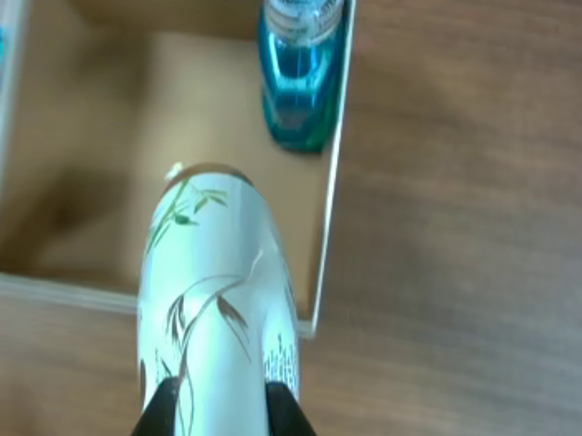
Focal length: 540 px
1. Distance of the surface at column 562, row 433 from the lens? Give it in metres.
About 0.378 m
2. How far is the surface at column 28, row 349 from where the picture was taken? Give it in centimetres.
About 36.9 cm
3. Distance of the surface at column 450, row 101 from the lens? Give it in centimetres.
About 38.5 cm
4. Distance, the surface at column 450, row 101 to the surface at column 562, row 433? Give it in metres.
About 0.236 m
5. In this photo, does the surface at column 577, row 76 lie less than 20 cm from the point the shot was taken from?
No
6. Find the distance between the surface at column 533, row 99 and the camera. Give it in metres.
About 0.386 m
